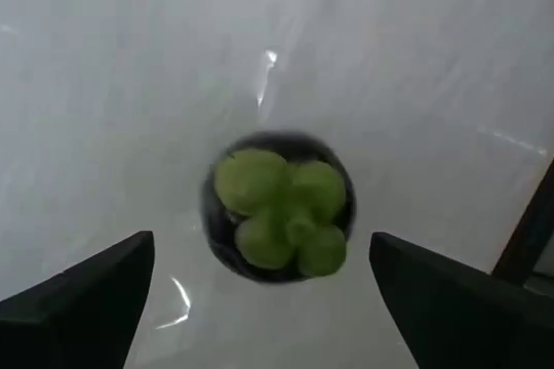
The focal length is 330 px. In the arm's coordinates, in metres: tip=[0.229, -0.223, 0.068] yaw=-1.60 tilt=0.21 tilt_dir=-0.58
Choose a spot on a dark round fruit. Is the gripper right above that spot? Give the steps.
Dark round fruit: at (277, 217)
Going straight down, the gripper lands at: (253, 225)
Offset right in the picture ≈ 0.010 m
Offset up in the picture ≈ 0.003 m
Picture right, in the arm's axes = (cos(yaw), sin(yaw)) = (cos(-1.60), sin(-1.60)) = (-0.029, -1.000)
Picture up, in the arm's axes = (-sin(yaw), cos(yaw)) = (1.000, -0.029)
Move = offset right × picture right + offset up × picture up = 0.010 × (-0.029, -1.000) + 0.003 × (1.000, -0.029) = (0.003, -0.010) m
Target = tip + move = (0.229, -0.223) + (0.003, -0.010) = (0.232, -0.233) m
Distance to move = √(0.003² + (-0.010)²) = 0.010 m
Lined up (within 0.02 m)? 0.010 < 0.02, so yes
